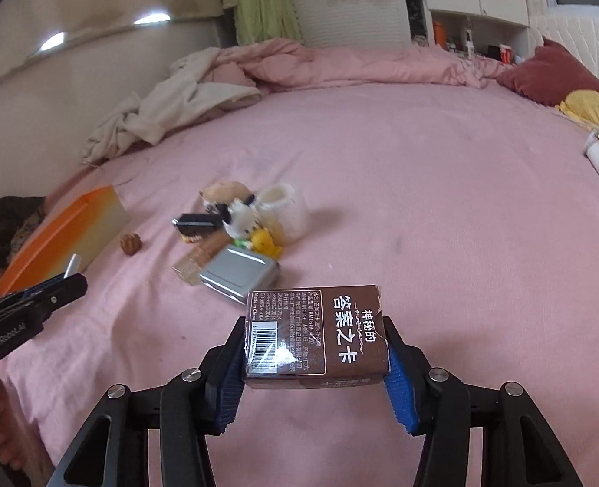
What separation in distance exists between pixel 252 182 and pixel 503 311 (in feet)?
1.025

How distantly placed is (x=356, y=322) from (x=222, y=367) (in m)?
0.050

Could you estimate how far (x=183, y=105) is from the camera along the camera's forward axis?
28.74 inches

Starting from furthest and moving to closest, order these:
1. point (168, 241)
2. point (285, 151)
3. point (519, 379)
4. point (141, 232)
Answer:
point (285, 151) → point (141, 232) → point (168, 241) → point (519, 379)

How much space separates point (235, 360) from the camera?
8.5 cm

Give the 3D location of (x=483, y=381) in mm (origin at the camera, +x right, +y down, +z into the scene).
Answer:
(100, 75, 105)

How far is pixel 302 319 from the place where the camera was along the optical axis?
96mm

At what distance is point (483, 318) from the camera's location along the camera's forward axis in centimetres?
13.4

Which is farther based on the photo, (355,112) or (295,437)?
(355,112)

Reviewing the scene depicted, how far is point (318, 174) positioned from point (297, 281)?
171 millimetres

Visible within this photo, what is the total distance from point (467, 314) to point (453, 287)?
2.4cm

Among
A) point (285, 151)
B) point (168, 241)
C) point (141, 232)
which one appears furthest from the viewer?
point (285, 151)

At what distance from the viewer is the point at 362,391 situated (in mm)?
124

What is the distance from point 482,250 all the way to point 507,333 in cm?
7.6

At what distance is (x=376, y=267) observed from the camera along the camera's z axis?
19.0 centimetres

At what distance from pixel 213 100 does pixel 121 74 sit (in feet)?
1.807

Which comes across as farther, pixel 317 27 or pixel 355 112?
pixel 317 27

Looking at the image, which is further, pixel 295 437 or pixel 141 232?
pixel 141 232

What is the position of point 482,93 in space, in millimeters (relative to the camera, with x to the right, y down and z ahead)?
(546, -467, 578)

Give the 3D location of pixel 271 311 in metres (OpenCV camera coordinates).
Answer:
(-0.011, 0.026, 0.099)

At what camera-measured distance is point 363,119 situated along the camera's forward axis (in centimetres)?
46.8

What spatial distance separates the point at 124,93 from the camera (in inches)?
32.34

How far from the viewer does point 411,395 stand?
0.063 metres
